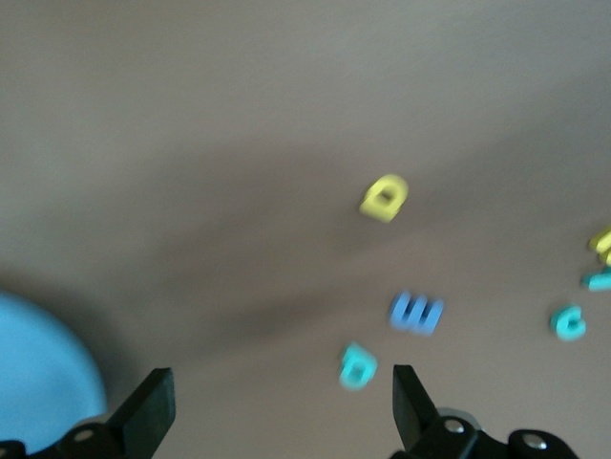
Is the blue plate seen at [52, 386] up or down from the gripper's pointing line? down
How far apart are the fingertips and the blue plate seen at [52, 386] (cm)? 24.3 cm
